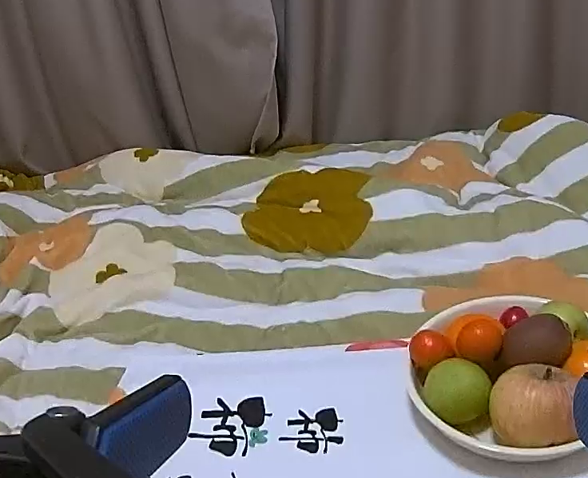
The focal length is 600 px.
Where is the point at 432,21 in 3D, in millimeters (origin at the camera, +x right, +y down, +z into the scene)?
(332, -544, 1384)

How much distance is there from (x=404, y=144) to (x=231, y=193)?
1.563 ft

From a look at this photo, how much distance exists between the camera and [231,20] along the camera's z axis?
1.265 metres

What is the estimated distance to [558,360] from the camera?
0.431 meters

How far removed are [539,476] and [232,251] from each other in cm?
77.7

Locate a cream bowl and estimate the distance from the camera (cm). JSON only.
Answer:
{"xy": [482, 444], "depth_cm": 39.4}

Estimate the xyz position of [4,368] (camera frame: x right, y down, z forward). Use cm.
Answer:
(-48.5, 20.7, 88.8)

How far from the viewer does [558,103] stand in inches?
58.57

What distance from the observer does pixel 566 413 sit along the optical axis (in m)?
0.372

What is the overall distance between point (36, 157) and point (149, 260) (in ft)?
2.495

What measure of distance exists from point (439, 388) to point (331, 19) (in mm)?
1163

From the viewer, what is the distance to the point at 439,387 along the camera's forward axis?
43.4cm

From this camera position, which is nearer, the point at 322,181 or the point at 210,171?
the point at 322,181

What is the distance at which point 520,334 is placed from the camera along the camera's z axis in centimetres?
44.8

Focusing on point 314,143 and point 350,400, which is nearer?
point 350,400

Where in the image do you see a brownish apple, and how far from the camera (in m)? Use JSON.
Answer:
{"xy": [534, 404], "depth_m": 0.379}

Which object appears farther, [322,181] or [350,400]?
[322,181]

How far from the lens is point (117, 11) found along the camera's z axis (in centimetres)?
137.6

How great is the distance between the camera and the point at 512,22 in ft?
4.489
